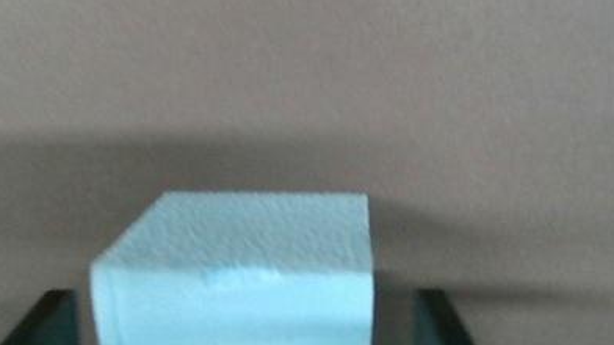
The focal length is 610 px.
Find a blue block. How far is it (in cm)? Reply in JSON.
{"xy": [232, 300], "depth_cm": 11.7}
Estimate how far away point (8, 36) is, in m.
0.177
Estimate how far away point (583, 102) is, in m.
0.165
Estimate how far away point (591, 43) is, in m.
0.163
